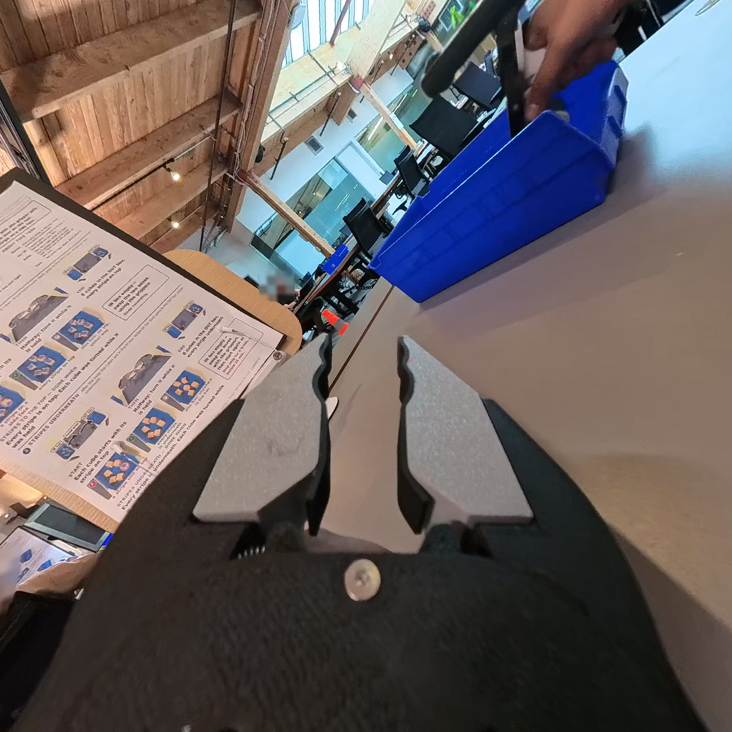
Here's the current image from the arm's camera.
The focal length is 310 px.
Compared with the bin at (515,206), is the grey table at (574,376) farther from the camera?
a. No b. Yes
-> a
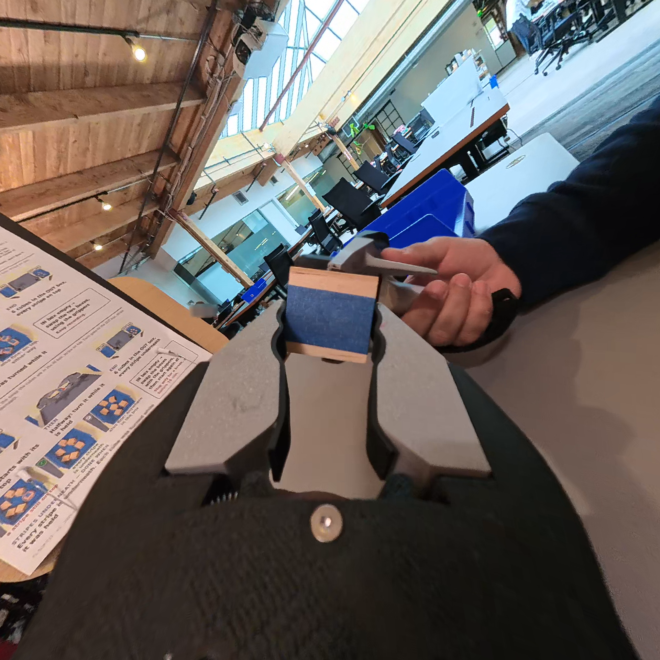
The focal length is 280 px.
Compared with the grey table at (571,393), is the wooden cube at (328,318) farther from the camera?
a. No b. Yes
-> a
